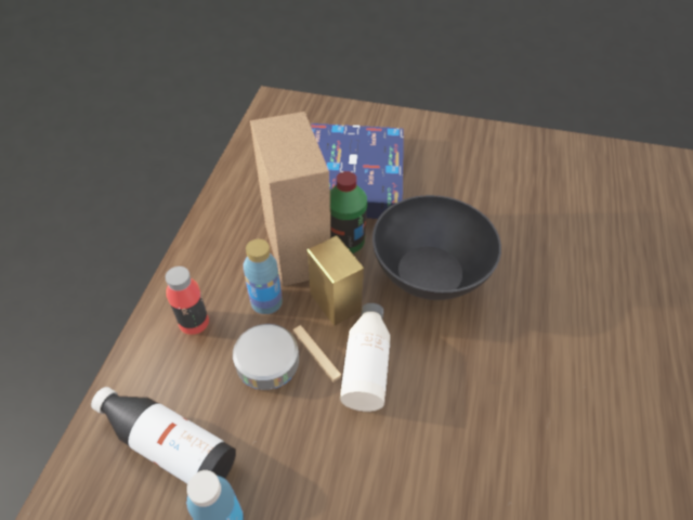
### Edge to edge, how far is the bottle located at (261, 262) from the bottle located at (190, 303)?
0.063m

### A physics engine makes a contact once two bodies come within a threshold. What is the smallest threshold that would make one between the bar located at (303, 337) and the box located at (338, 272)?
0.040m

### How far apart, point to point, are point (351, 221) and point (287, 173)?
0.166m

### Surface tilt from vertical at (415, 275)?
90 degrees

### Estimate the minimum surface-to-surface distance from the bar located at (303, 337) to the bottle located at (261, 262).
0.046m

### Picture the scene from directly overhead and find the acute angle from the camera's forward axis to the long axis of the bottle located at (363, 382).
6 degrees

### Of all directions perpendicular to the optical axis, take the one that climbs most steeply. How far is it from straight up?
51 degrees

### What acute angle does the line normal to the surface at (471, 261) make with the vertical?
51 degrees

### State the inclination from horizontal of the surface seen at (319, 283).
90 degrees

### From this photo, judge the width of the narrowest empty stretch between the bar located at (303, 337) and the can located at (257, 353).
0.012m

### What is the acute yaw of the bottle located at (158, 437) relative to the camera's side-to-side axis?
29 degrees

